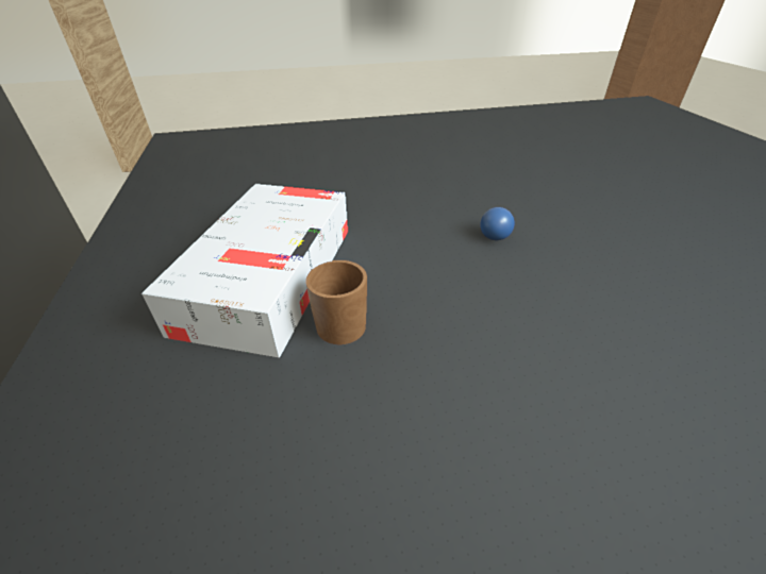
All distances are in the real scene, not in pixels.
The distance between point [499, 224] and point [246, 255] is 283 millimetres.
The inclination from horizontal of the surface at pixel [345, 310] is 87 deg.
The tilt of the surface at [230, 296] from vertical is 90 deg.
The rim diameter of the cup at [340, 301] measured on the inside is 46 millimetres.
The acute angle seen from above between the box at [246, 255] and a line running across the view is 77 deg.
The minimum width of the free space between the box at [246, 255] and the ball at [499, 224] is 164 millimetres.
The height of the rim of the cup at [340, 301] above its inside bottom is 56 millimetres.
